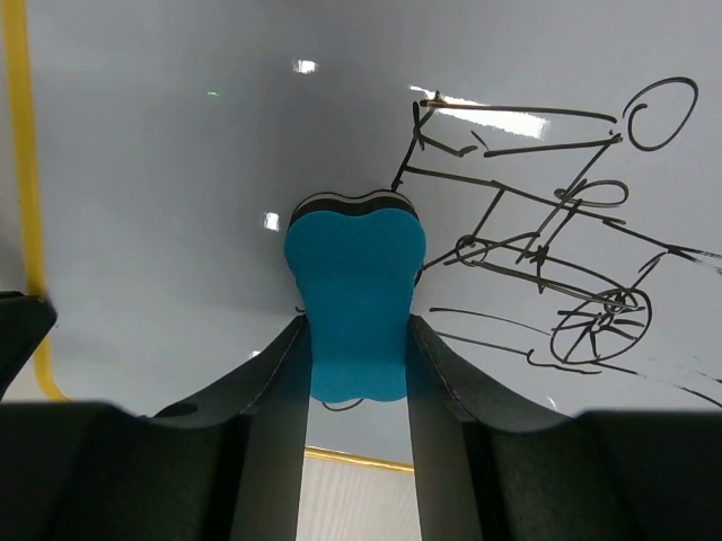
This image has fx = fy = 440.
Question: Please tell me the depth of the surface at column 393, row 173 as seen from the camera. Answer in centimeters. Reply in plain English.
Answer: The surface at column 393, row 173 lies at roughly 14.1 centimeters from the camera.

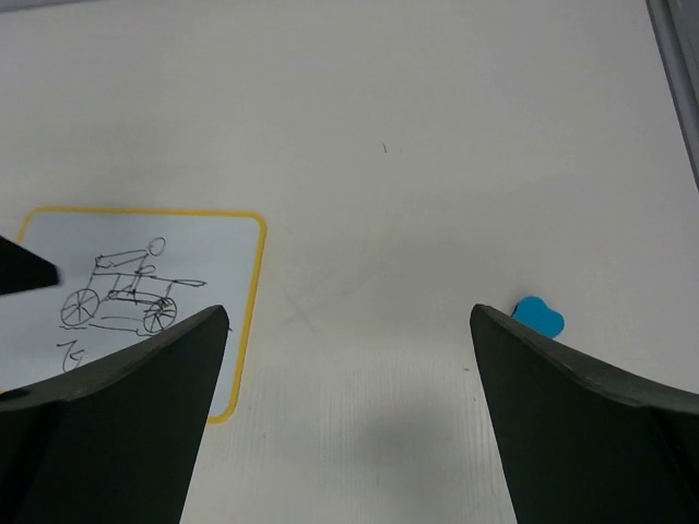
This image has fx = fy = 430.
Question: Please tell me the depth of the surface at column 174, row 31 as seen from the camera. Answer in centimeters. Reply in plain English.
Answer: The surface at column 174, row 31 lies at roughly 57.8 centimeters from the camera.

